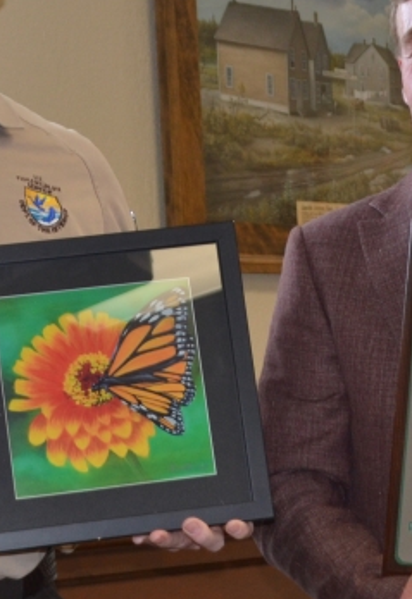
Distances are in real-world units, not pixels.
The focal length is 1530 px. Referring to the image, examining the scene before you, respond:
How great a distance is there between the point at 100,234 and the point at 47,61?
4.79ft

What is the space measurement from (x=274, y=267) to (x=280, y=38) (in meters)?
0.55

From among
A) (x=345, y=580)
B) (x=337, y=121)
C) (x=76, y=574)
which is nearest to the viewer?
(x=345, y=580)

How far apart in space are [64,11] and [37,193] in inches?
53.2

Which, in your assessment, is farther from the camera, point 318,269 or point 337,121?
point 337,121

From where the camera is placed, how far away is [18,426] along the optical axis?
5.81 ft

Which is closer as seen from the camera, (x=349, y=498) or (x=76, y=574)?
(x=349, y=498)

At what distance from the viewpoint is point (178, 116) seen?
3.39m

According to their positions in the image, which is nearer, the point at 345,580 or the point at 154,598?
the point at 345,580

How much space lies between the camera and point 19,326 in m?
1.78

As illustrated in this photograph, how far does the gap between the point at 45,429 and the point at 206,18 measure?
1.88 meters

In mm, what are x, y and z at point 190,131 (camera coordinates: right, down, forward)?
(-35, -376, 3411)

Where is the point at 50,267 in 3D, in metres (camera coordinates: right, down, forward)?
(-0.18, -0.04, 1.79)

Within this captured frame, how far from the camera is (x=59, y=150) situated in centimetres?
206

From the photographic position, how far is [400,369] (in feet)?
5.60

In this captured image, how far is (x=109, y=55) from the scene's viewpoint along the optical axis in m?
3.32

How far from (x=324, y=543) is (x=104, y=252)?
422mm

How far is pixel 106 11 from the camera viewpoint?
130 inches

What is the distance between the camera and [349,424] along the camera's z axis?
1.85 m

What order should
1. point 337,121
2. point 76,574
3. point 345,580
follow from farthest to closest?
point 337,121
point 76,574
point 345,580

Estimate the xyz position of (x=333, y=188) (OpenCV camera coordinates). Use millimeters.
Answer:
(314, -274, 3755)

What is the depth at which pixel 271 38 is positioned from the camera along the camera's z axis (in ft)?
11.9

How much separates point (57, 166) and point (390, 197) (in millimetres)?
445
